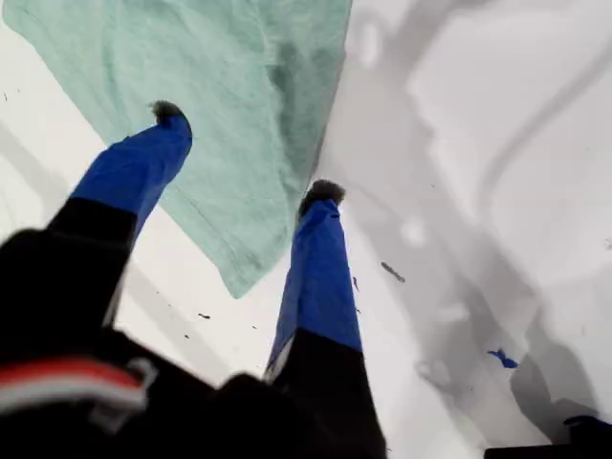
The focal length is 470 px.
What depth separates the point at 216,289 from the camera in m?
0.345

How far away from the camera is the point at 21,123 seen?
37.7cm

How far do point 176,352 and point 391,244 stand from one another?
221 millimetres

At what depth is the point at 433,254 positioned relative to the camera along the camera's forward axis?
251 mm

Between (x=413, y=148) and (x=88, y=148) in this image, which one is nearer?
(x=413, y=148)

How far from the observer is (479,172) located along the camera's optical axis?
8.87 inches

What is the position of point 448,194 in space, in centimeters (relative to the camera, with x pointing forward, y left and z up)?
(23.7, -7.3, 1.8)

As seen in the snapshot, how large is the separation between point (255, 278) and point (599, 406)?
207mm

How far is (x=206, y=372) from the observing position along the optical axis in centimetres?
38.2

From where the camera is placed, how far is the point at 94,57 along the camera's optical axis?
312mm

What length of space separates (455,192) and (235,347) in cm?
20.7

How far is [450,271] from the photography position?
0.816 feet

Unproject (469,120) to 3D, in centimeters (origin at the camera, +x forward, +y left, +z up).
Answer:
(21.9, -7.8, 5.1)

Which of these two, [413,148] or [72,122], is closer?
[413,148]

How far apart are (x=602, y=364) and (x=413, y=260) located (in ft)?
0.326

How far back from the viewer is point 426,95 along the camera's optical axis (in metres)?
0.223
